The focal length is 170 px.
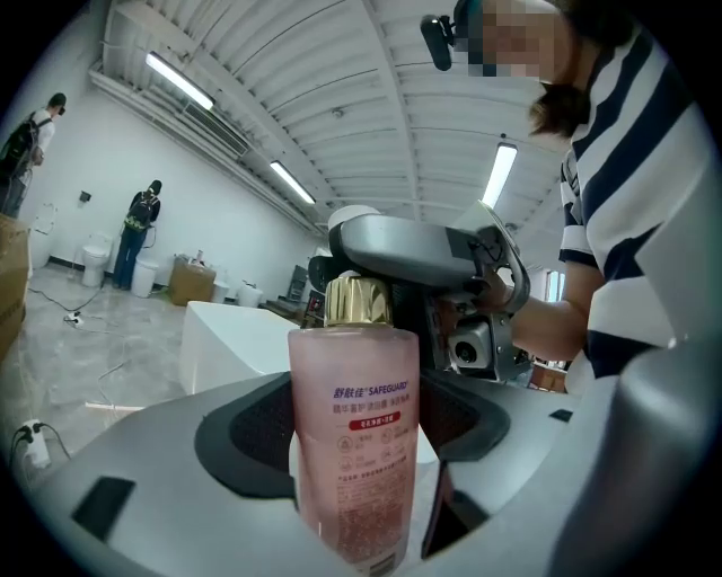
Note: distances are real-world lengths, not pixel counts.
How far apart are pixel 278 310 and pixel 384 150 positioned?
3.845 metres

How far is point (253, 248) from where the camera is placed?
3485 millimetres

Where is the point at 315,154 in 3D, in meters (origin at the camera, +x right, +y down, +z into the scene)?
(-0.687, -2.141, 2.271)

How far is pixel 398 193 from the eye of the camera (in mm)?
2711

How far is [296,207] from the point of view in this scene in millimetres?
4001

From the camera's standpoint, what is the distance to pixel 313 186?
2.978 metres

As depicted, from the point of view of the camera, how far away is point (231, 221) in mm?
2879

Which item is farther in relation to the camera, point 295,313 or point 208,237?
point 295,313

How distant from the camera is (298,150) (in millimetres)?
2141

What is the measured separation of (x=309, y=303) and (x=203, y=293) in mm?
1933

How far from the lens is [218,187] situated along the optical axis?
2.408 metres

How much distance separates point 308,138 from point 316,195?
1.332 meters

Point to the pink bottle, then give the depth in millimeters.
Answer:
[352, 433], 56 millimeters

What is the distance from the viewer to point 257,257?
3640 mm

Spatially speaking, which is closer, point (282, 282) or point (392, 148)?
point (392, 148)

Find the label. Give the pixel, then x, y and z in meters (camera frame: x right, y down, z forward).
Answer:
(372,408), at (0.006, 0.047, 0.058)

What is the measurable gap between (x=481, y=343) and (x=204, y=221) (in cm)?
391.6

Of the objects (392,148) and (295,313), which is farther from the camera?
(295,313)

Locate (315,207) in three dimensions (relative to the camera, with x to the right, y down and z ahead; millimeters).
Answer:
(-1027, -1927, 3785)
